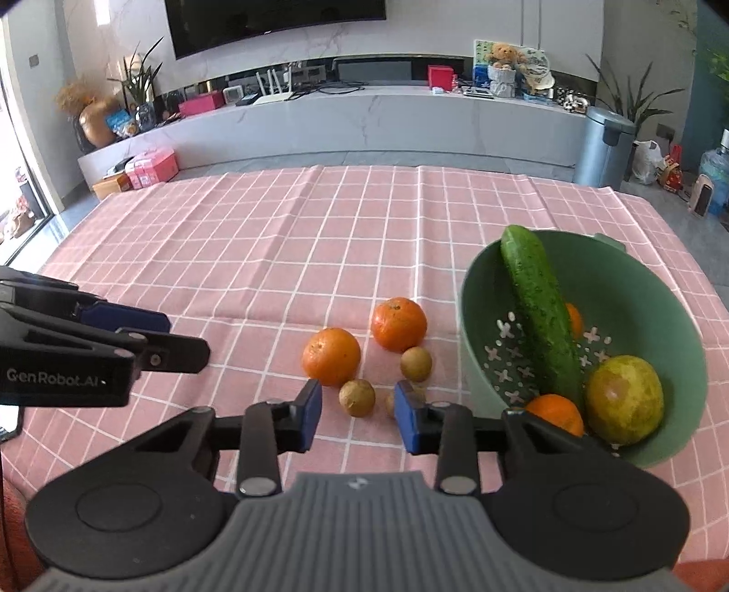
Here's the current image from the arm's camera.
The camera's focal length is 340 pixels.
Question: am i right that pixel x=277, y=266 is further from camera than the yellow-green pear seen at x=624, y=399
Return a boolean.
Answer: True

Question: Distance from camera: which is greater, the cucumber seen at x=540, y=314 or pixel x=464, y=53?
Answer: Pixel x=464, y=53.

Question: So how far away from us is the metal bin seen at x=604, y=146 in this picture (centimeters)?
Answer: Around 104.5 centimeters.

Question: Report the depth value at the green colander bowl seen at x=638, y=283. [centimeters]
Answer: Around 21.3 centimeters.

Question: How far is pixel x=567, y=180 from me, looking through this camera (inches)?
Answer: Around 53.0 inches.

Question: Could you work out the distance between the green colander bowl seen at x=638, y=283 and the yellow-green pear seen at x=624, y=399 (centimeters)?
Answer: Around 11.3 centimeters.

